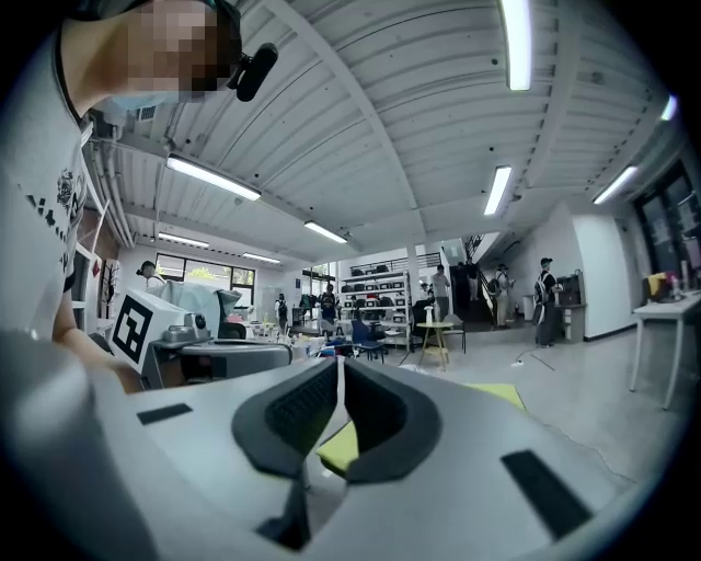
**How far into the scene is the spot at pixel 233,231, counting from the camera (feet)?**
11.0 ft

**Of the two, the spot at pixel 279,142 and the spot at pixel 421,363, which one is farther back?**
The spot at pixel 421,363

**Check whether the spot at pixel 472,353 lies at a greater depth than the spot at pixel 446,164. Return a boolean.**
True

